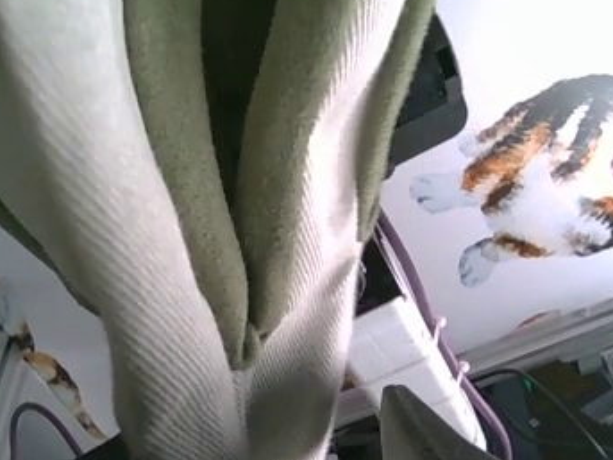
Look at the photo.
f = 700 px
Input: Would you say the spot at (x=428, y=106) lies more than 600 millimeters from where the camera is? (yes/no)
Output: no
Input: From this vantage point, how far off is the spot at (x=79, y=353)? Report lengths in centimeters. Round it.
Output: Somewhere near 80 centimeters.
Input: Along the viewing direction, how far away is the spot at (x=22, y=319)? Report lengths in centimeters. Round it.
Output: Somewhere near 77 centimeters.
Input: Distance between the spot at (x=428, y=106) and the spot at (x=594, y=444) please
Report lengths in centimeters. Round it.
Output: Approximately 50 centimeters.
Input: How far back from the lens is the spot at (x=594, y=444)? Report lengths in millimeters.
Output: 676 millimeters.
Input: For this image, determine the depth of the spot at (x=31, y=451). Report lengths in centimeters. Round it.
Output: That's 72 centimeters.
